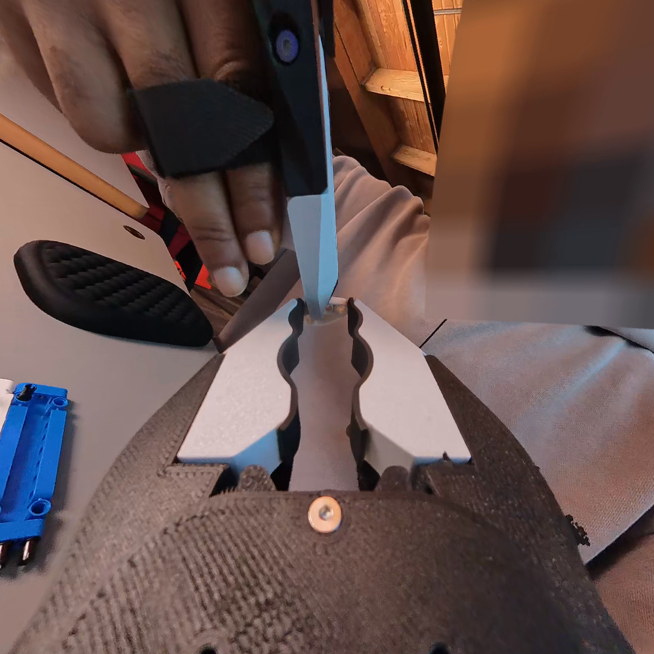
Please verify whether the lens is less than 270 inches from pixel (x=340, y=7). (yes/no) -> Yes
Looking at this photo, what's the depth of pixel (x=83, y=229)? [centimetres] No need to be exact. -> ~37 centimetres
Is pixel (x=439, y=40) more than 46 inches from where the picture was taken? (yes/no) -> Yes
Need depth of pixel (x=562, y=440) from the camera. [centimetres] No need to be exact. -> ~21 centimetres
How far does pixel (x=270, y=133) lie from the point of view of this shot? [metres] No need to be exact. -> ~0.09 metres
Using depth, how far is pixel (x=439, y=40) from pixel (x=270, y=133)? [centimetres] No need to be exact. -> ~398 centimetres
